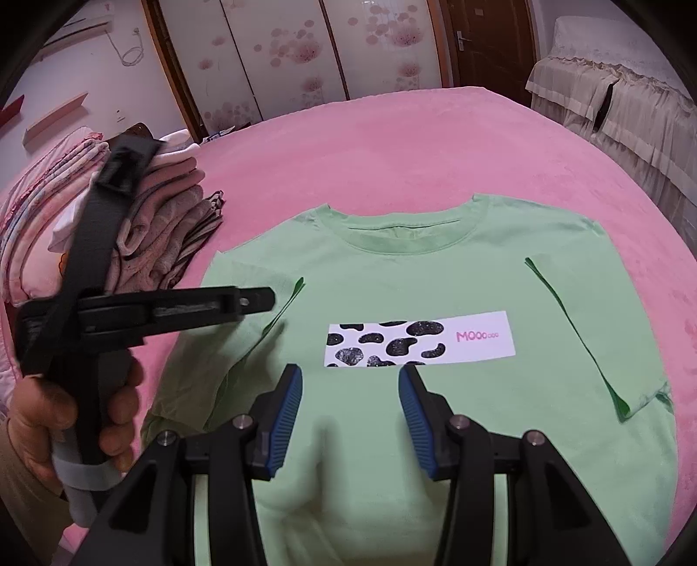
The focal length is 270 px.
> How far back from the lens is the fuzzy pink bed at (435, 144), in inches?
16.1 inches
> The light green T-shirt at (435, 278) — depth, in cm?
21.7 centimetres
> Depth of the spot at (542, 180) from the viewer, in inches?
10.8 inches
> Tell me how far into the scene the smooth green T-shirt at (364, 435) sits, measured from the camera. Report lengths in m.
0.155 metres
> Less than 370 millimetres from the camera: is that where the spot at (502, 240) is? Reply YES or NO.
YES
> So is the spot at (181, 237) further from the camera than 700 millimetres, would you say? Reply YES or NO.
NO
